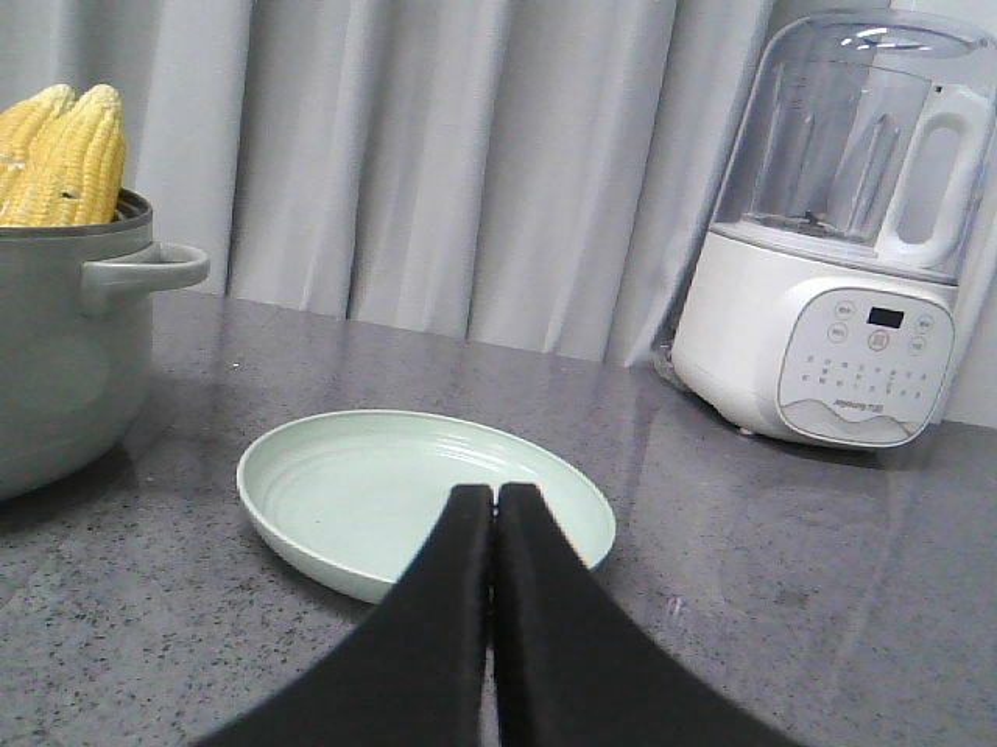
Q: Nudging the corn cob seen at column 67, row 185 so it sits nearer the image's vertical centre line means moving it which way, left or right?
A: right
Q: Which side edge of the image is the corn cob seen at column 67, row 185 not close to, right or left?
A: right
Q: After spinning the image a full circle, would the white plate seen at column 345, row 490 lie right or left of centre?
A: left
